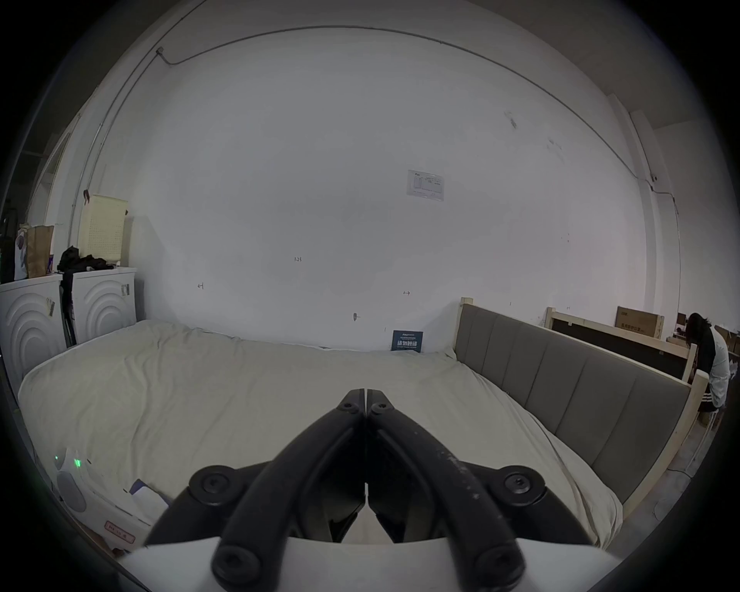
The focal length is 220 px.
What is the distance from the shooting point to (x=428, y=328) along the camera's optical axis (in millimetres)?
1223

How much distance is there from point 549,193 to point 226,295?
7.792 feet

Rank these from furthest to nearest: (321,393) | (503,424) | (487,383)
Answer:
1. (487,383)
2. (321,393)
3. (503,424)

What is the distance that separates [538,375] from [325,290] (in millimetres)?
1022

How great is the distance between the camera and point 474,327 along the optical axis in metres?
0.97

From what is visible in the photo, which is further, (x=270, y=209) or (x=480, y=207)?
(x=480, y=207)

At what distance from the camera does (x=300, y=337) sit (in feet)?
3.81

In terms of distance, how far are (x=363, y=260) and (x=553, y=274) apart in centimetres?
142.8

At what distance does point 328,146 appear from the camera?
3.455 feet

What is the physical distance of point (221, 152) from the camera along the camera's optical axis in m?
0.98

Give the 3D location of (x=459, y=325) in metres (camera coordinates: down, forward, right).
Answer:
(0.155, 1.121, 0.489)

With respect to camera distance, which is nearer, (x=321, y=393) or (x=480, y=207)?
(x=321, y=393)

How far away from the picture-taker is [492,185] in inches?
45.71

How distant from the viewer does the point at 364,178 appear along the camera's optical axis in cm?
109.7

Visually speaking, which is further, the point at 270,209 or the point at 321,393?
the point at 270,209

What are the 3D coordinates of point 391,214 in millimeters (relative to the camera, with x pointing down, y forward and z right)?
(-450, 1134, 118)

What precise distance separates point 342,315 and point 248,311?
1.769 feet

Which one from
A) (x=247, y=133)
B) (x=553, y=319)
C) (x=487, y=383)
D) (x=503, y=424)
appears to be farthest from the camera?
(x=553, y=319)

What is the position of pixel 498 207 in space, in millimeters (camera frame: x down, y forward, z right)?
(-573, 1182, 832)

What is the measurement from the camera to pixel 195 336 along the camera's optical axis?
35.98 inches

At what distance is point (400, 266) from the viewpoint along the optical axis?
1.17 m

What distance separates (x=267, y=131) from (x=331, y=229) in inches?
31.41

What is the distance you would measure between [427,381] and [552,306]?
129.9cm
